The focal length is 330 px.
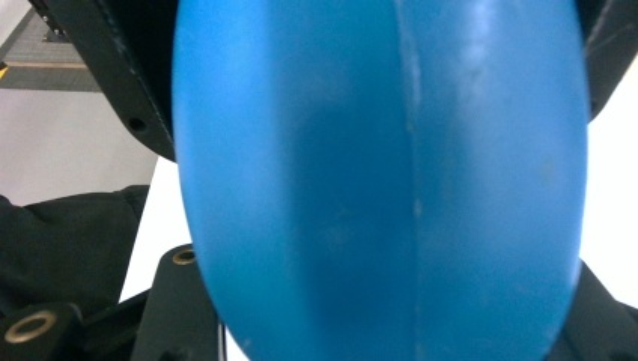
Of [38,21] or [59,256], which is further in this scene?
[38,21]

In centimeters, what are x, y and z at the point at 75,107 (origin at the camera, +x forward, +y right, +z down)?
(121.3, -90.6, -27.2)

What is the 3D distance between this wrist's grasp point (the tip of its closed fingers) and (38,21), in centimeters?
192.1

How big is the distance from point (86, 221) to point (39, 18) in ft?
5.187

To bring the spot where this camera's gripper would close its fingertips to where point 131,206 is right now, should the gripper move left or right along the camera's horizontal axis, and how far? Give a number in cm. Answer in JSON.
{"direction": "left", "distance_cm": 24.8}

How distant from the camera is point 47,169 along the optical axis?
109.5 centimetres

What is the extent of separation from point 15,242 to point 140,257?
0.684 ft

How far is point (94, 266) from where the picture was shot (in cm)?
38.0

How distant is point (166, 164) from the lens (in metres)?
0.326

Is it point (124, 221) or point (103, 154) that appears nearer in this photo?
point (124, 221)

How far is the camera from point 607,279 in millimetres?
256

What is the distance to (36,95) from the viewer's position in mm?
1250

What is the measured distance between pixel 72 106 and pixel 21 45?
43.9cm

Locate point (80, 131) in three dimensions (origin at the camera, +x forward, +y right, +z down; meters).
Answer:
(1.159, -0.849, -0.174)

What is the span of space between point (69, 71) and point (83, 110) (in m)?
0.236

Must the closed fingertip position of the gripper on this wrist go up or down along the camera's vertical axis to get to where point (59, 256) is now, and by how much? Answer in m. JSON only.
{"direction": "down", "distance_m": 0.082}

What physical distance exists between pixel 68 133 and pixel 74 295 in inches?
41.20

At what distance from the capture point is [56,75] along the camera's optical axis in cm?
129.0

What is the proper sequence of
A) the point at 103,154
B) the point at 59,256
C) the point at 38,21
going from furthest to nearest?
the point at 38,21 > the point at 103,154 > the point at 59,256

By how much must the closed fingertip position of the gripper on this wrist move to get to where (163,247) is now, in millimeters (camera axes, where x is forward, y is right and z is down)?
(174, -145, 53)

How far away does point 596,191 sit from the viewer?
0.290 m

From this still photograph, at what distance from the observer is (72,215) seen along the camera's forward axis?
40.2 cm

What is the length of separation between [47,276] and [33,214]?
8.4 cm

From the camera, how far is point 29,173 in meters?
1.092

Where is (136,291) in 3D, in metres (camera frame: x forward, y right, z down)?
(0.269, -0.151, 0.092)

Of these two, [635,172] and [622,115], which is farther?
[622,115]

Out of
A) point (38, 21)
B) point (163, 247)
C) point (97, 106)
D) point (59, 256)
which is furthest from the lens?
point (38, 21)
